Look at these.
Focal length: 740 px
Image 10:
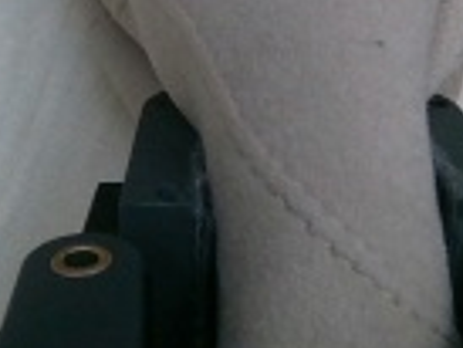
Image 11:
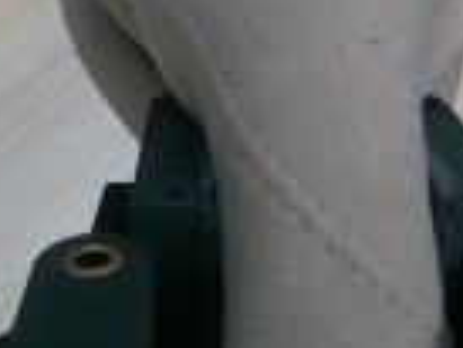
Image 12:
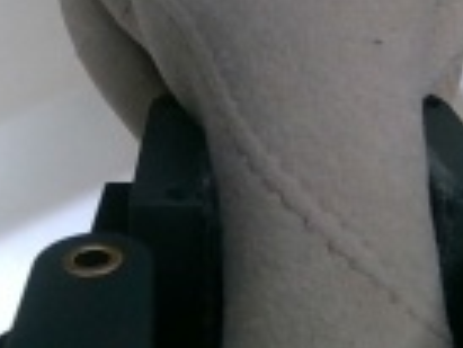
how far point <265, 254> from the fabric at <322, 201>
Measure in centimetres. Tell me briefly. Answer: roughly 0.9 centimetres
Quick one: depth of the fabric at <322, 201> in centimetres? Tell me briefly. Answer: Close to 8.1 centimetres.
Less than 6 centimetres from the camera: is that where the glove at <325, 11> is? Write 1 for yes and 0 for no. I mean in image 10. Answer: 0
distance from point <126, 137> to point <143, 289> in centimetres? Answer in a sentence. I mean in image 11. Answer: I get 27.5 centimetres.
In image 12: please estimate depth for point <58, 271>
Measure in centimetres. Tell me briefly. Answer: 7.2 centimetres.
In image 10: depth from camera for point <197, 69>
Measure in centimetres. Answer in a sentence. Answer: Point <197, 69> sits about 8.8 centimetres away.
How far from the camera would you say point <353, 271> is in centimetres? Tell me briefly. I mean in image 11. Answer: About 7.8 centimetres from the camera.
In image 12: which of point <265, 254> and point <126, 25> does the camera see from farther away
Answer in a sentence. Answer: Point <126, 25> is farther.
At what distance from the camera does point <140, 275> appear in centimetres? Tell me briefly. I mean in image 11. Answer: Roughly 7.1 centimetres.
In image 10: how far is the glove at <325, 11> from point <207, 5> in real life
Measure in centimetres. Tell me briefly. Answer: 1.4 centimetres or so.
